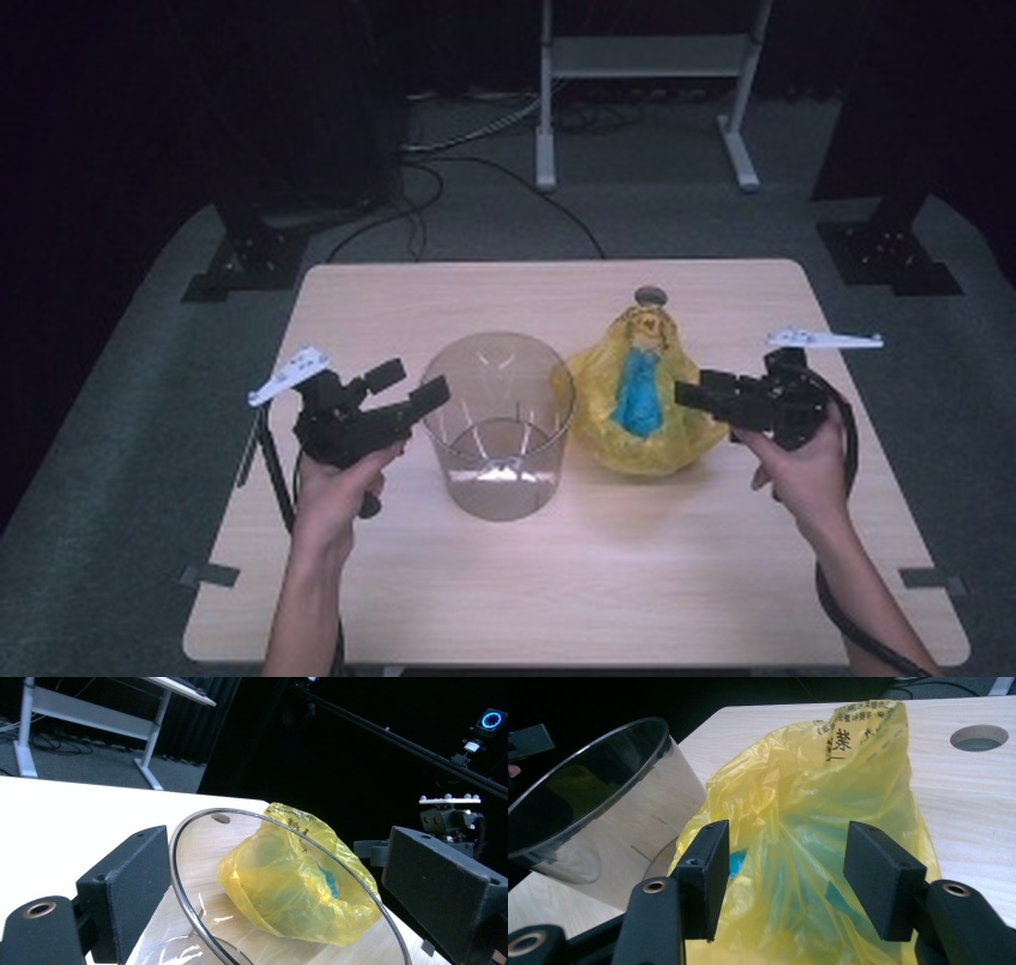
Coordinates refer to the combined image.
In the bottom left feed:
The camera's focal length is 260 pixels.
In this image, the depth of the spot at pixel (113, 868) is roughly 6 centimetres.
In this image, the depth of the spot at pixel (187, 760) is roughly 276 centimetres.
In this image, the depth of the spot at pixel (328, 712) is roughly 143 centimetres.
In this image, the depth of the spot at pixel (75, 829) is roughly 34 centimetres.
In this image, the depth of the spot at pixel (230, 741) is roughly 170 centimetres.
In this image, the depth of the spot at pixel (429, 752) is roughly 112 centimetres.
